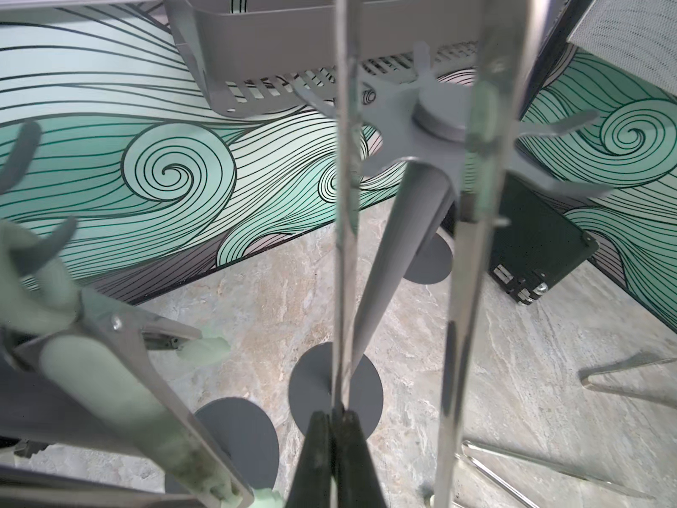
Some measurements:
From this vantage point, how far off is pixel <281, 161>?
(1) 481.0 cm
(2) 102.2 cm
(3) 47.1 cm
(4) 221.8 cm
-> 3
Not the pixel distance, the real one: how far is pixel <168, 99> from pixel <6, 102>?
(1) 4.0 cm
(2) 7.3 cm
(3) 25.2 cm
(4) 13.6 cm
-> 4
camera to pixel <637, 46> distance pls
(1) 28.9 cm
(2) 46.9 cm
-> 2
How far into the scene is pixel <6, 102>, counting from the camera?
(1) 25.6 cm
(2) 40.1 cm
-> 1
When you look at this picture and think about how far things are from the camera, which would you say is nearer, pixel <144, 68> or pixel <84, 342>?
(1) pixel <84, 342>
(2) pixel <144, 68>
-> 1
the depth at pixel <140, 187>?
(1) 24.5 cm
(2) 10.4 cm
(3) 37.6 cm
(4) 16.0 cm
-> 3
